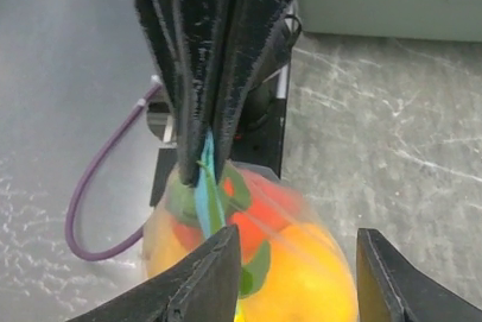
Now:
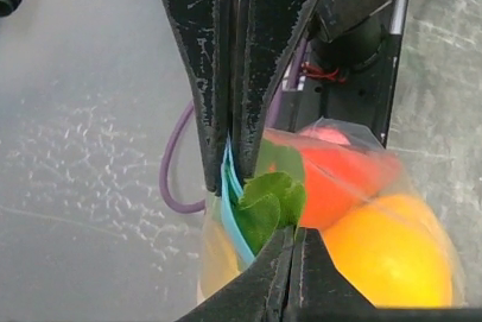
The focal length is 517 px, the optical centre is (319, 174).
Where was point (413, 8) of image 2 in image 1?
[295, 77]
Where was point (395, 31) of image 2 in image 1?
[281, 96]
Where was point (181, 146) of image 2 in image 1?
[86, 197]
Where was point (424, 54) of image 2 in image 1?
[306, 114]
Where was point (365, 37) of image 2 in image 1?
[257, 100]
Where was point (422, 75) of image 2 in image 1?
[305, 132]
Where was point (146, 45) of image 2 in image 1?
[43, 108]
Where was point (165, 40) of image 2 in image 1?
[64, 103]
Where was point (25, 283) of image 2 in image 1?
out of view
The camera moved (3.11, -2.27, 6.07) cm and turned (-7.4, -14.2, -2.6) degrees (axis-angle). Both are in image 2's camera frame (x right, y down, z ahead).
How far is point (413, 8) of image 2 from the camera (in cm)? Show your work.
Same point in image 1: (295, 77)
Lens distortion: small
Without the rotation = (295, 77) rotated by (7.4, 14.2, 2.6) degrees = (432, 5)
Disparity in x = 432 - 413 = 19 px
Pixels from centre = 432 - 319 = 113 px
Depth = (focal length · move right - pixels from centre · move ahead) / disparity = (517 · 3.11 - 113 · 6.07) / 19 = (1607.87 - 685.91) / 19 = 921.96 / 19 = 48.5 cm
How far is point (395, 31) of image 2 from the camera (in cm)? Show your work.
Same point in image 1: (281, 96)
Lens distortion: small
Without the rotation = (281, 96) rotated by (7.4, 14.2, 2.6) degrees = (416, 25)
Disparity in x = 416 - 395 = 21 px
Pixels from centre = 416 - 319 = 97 px
Depth = (focal length · move right - pixels from centre · move ahead) / disparity = (517 · 3.11 - 97 · 6.07) / 21 = (1607.87 - 588.79) / 21 = 1019.08 / 21 = 48.5 cm
